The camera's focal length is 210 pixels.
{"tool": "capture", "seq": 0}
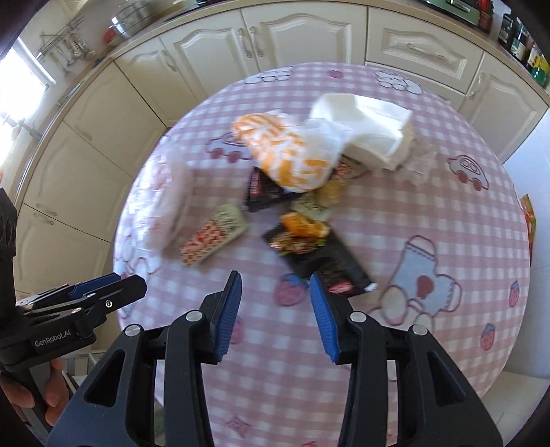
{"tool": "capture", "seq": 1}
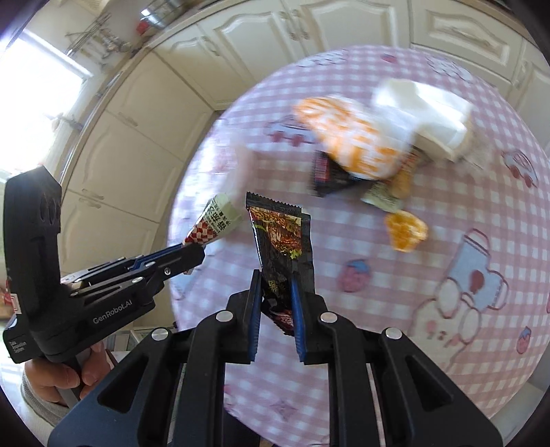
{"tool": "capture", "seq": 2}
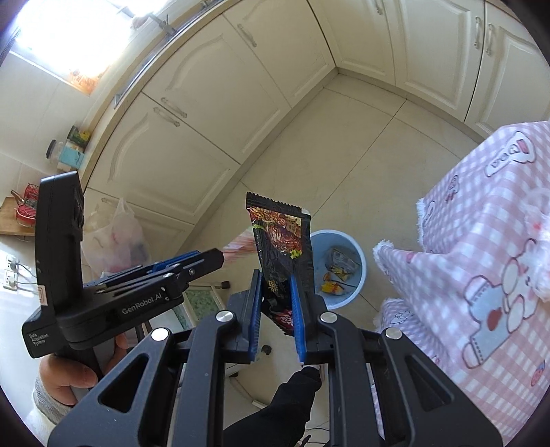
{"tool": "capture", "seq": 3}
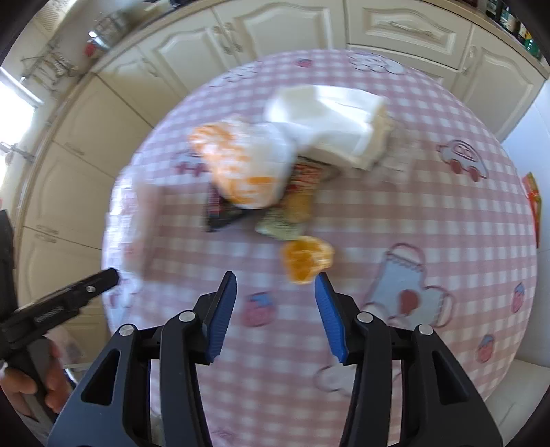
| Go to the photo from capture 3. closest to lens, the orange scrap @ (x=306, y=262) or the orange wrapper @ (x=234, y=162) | the orange wrapper |
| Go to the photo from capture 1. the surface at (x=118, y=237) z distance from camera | 96.0 cm |
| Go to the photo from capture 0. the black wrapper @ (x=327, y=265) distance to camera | 16.7 cm |
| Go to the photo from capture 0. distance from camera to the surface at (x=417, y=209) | 17.3 cm |
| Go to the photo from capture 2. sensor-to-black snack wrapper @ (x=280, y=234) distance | 13.4 cm |
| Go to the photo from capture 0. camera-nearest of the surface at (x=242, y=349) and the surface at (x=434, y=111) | the surface at (x=242, y=349) |
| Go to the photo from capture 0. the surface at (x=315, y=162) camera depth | 13.5 cm |
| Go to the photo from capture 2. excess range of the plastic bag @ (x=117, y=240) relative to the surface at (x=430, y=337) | 46.1 cm |
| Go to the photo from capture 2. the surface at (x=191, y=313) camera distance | 71.5 cm |
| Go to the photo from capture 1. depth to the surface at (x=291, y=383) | 16.0 cm |
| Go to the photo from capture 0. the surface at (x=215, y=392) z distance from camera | 15.0 cm |
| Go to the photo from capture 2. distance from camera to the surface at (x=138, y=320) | 8.5 cm |
